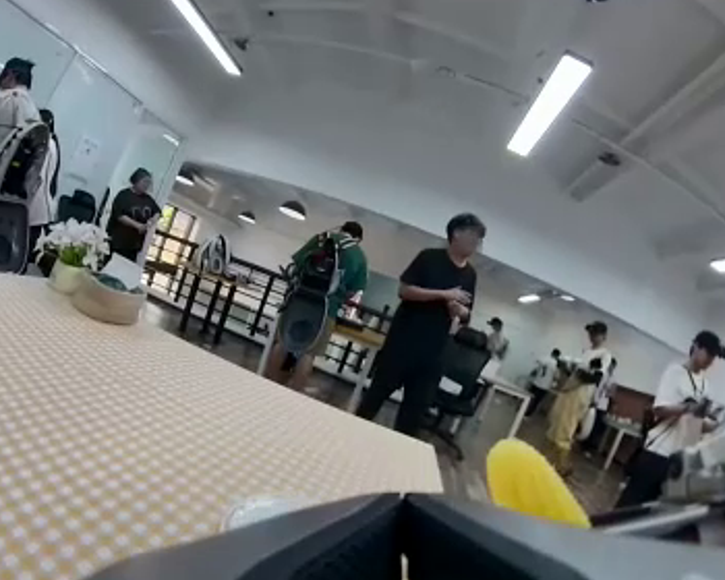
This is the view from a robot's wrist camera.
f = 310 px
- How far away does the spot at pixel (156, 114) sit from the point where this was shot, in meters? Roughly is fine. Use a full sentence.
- The distance between the lens and the spot at pixel (156, 114) is 3.5 m.
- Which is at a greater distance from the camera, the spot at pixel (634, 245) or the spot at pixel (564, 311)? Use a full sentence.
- Seen from the camera, of the spot at pixel (634, 245) and the spot at pixel (564, 311) the further one is the spot at pixel (564, 311).
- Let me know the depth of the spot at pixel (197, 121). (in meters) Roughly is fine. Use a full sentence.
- The spot at pixel (197, 121) has a depth from the camera of 4.2 m.
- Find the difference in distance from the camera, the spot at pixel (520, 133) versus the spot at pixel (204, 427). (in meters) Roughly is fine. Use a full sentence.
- The distance from the camera to the spot at pixel (520, 133) minus the distance to the spot at pixel (204, 427) comes out to 1.9 m.
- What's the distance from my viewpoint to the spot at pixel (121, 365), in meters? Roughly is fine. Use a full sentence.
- In this image, the depth of the spot at pixel (121, 365) is roughly 0.5 m.
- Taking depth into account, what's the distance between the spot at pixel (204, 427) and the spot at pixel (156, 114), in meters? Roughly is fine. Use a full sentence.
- A string stretched from the spot at pixel (204, 427) to the spot at pixel (156, 114) would measure 4.6 m.
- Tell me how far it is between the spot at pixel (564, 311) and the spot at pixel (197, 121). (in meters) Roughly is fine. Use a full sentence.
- The actual distance between the spot at pixel (564, 311) and the spot at pixel (197, 121) is close to 6.5 m.
